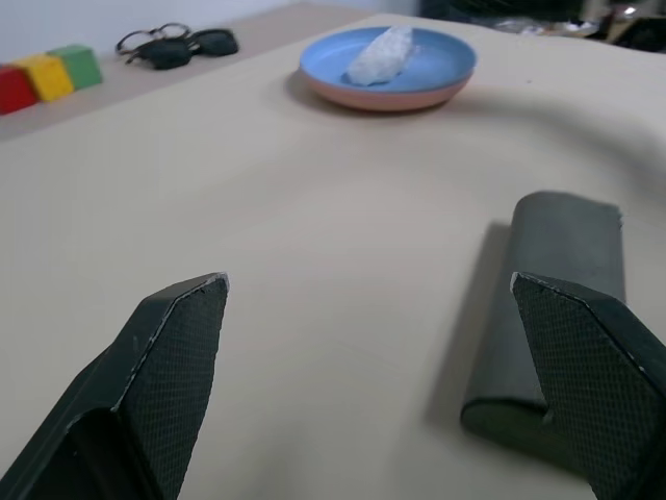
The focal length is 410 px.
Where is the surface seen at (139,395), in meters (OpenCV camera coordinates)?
(-0.028, 0.021, 0.060)

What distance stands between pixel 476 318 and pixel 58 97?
546mm

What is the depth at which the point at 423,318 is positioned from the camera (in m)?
0.212

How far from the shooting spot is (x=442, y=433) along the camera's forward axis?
0.165 m

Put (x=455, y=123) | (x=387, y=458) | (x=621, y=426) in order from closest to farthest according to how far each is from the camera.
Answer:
(x=621, y=426) < (x=387, y=458) < (x=455, y=123)

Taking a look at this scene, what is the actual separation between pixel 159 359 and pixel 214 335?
0.025 metres

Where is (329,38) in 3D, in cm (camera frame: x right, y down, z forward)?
(-0.4, -26.4, 51.0)

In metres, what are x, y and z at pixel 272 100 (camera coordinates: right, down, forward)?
(-0.067, -0.166, 0.455)

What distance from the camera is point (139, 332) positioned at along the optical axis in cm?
6.7

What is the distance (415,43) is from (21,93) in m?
0.470

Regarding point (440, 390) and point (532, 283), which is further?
point (440, 390)

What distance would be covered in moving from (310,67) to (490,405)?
1.399 ft

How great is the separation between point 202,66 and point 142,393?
606 mm

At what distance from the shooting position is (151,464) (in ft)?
0.202

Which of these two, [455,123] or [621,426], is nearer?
[621,426]

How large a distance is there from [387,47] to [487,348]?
389 mm

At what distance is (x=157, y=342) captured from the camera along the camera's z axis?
0.066 m

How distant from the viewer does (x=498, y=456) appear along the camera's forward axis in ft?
0.520

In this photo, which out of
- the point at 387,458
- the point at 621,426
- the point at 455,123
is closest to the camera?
the point at 621,426

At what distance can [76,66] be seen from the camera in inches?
19.90

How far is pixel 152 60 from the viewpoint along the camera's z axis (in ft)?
1.842

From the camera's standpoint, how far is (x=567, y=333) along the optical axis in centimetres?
7.9

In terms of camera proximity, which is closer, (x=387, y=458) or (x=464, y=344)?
(x=387, y=458)
